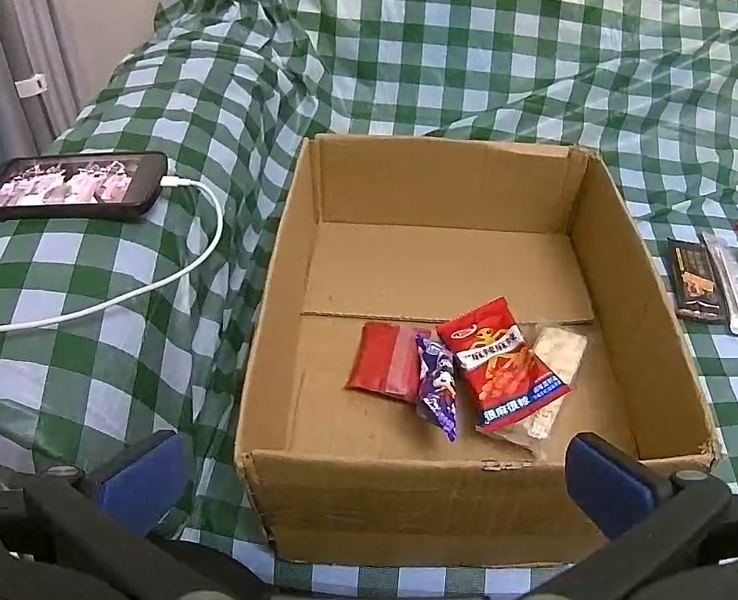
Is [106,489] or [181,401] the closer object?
[106,489]

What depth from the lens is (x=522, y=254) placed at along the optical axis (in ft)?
1.830

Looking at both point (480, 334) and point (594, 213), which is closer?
point (480, 334)

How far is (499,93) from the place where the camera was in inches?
28.64

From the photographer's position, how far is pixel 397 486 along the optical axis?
0.985 ft

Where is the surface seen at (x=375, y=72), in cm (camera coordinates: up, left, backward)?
(30.7, -0.8, -74.7)

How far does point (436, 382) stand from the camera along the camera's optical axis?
15.89 inches

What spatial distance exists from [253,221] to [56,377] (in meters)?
0.341

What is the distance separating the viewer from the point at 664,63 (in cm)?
66.7

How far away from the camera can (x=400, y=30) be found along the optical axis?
2.361 ft

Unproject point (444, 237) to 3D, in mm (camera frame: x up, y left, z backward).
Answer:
(62, -75, -577)

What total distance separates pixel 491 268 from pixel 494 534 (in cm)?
27.6

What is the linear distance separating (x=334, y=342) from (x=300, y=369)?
0.126 feet

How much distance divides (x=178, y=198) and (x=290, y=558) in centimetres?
28.9

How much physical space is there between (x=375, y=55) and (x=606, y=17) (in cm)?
32.3

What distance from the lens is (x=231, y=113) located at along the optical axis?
0.569 m

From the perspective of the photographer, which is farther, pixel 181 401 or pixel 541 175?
pixel 541 175

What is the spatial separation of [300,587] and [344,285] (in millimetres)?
265

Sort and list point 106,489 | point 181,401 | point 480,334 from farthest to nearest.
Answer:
point 480,334 → point 181,401 → point 106,489

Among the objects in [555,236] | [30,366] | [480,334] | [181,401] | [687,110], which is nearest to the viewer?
[30,366]

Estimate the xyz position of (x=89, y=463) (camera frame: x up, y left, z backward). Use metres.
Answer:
(-0.094, 0.161, -0.299)

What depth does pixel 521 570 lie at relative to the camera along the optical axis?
1.208 ft

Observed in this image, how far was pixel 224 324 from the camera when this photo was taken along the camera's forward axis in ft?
1.633
